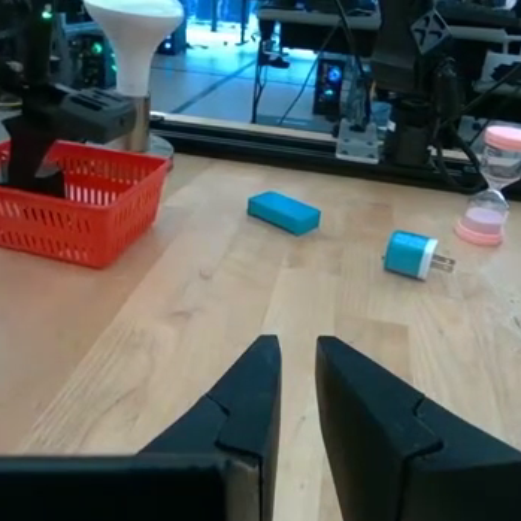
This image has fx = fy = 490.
Prompt: Answer true or false: the blue block located at (278, 209) is to the left of the hourglass.
Response: true

Prompt: Which half of the photo, left or right, would you crop off to keep the hourglass?
Response: left

